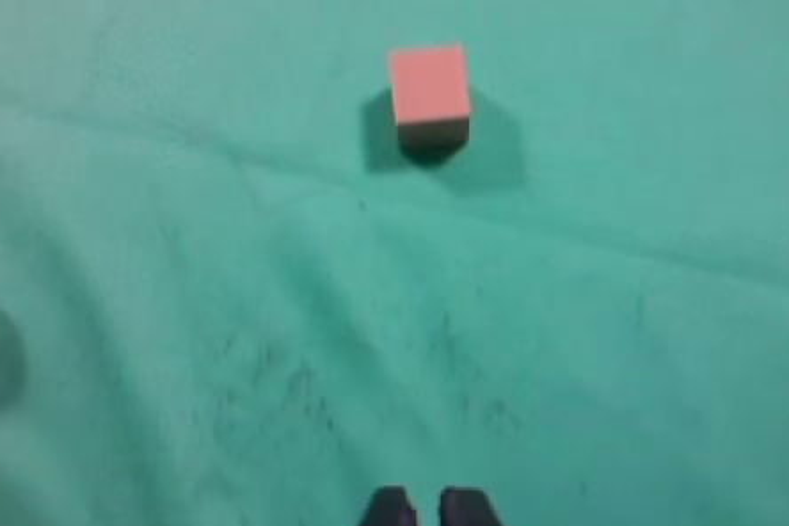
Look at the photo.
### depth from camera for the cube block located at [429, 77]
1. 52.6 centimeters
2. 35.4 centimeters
2. 35.4 centimeters

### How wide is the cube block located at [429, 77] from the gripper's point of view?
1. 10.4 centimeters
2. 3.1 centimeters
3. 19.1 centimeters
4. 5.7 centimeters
2. 3.1 centimeters

